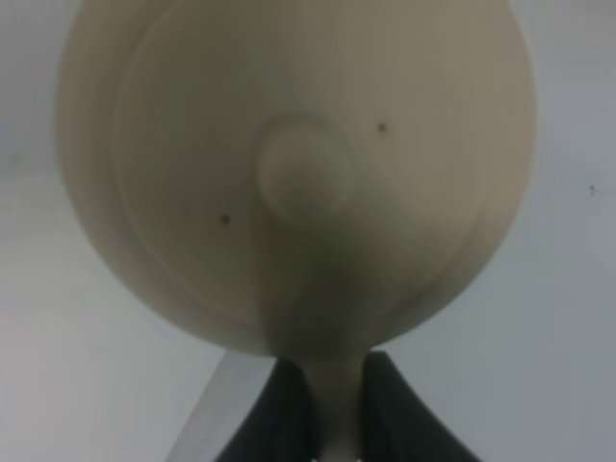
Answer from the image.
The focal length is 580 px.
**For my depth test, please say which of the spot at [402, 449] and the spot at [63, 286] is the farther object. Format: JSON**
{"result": "spot at [63, 286]"}

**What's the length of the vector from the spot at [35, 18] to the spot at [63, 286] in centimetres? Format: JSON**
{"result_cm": 12.1}

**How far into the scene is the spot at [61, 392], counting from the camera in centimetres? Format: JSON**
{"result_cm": 30.3}

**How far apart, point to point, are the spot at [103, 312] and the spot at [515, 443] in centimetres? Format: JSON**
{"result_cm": 25.7}

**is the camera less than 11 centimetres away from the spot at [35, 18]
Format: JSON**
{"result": false}

